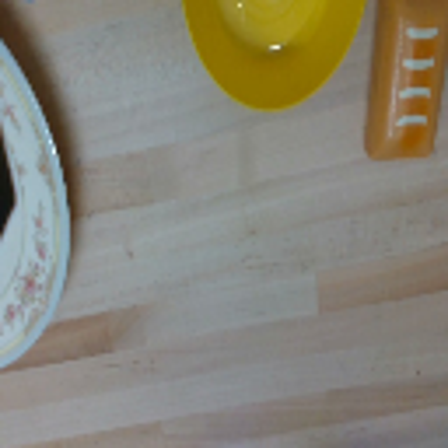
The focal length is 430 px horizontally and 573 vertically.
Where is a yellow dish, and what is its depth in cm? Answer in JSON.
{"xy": [267, 54], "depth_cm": 31.8}
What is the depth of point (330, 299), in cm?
39.8
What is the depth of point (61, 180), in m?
0.333
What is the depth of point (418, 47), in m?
0.302
